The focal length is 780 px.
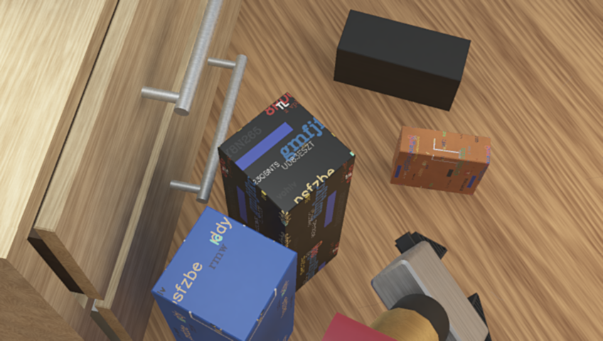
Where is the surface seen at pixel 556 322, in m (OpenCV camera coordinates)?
(0.234, 0.140, 0.717)

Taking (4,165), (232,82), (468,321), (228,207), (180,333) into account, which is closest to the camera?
(4,165)

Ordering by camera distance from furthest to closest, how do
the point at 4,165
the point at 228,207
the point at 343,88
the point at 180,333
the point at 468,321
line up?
the point at 343,88, the point at 228,207, the point at 180,333, the point at 468,321, the point at 4,165

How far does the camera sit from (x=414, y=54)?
30.32 inches

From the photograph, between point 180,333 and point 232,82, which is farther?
point 232,82

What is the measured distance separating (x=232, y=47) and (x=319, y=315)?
12.10 inches

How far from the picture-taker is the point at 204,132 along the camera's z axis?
2.609ft

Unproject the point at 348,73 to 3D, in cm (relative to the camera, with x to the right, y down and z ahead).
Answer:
(4.9, -10.0, 80.4)

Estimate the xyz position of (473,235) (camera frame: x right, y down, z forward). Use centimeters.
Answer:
(16.6, 6.3, 75.3)

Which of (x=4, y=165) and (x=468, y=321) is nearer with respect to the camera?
(x=4, y=165)

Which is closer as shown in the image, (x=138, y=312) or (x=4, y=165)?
(x=4, y=165)

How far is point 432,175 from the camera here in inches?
29.28

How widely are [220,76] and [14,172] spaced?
425 mm

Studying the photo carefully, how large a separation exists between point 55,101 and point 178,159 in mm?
254

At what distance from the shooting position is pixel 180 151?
687 millimetres

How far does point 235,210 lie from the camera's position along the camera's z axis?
25.00 inches

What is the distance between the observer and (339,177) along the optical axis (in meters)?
0.561

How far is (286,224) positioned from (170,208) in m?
0.178

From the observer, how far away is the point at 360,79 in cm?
80.7

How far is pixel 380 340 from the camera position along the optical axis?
408 millimetres

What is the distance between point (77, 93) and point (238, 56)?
293mm

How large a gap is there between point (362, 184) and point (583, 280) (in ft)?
0.746

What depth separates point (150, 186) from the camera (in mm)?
608
